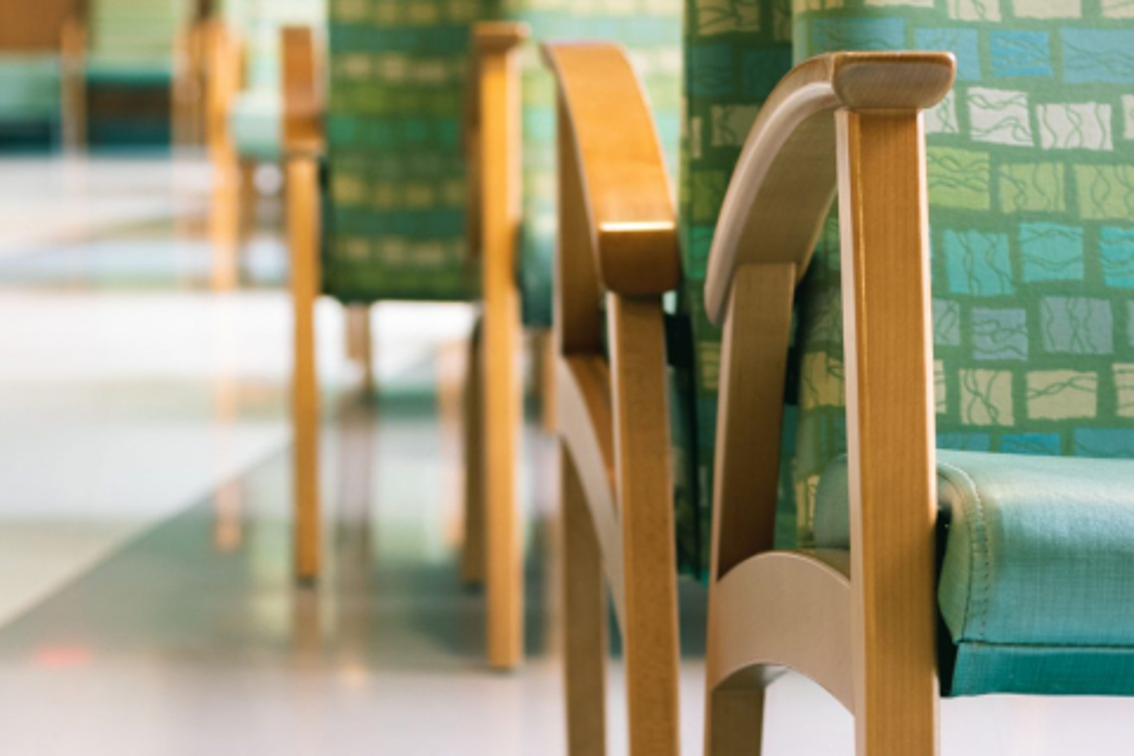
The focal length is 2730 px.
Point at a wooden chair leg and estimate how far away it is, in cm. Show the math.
Position in the image: (303, 357)
Edge pixels: (303, 159), (308, 579)
Span in the image = √((308 − 303)² + (579 − 159)²) = 420 px
Actual span ≈ 45.5 cm
Depth = focal length × actual span / span in the image = 2730 × 45.5 / 420 = 295.8 cm
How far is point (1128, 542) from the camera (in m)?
1.708
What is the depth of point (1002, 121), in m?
1.982
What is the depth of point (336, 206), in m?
2.970
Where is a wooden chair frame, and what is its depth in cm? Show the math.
Position in the image: (497, 339)
Edge pixels: (492, 22), (497, 665)
Span in the image = √((497 − 492)² + (665 − 22)²) = 643 px
Actual span ≈ 64.3 cm
Depth = focal length × actual span / span in the image = 2730 × 64.3 / 643 = 273.0 cm
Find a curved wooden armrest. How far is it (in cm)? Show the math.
Position in the image: (809, 157)
Edge pixels: (705, 303), (894, 53)
Span in the image = √((894 − 705)² + (303 − 53)²) = 313 px
Actual span ≈ 21.3 cm
Depth = focal length × actual span / span in the image = 2730 × 21.3 / 313 = 185.8 cm
